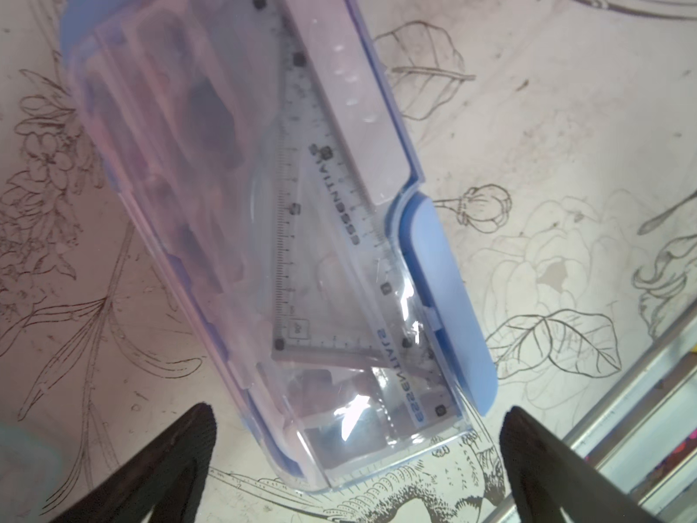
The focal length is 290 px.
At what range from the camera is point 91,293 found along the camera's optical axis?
0.465 ft

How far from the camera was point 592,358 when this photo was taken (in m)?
0.134

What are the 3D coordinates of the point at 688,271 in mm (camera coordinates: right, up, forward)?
(151, -4, 125)

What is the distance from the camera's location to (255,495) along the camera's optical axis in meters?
0.159

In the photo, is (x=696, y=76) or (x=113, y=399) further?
(x=113, y=399)

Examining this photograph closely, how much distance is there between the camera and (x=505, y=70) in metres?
0.114

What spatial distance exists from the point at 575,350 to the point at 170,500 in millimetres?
165

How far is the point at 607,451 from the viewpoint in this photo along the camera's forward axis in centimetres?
14.3

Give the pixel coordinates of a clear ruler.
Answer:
(339, 195)

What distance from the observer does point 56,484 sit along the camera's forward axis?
164 millimetres

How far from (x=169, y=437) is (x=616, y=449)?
196 millimetres

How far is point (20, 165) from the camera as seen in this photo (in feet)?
0.434

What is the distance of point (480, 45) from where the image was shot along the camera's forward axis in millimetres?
113

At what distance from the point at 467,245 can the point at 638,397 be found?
4.35 inches

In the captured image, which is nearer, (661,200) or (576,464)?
(576,464)

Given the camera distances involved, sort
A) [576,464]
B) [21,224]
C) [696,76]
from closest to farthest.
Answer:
[576,464] → [696,76] → [21,224]

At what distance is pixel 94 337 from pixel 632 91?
258mm

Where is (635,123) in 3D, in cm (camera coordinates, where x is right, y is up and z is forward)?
(11.8, 5.3, 11.5)
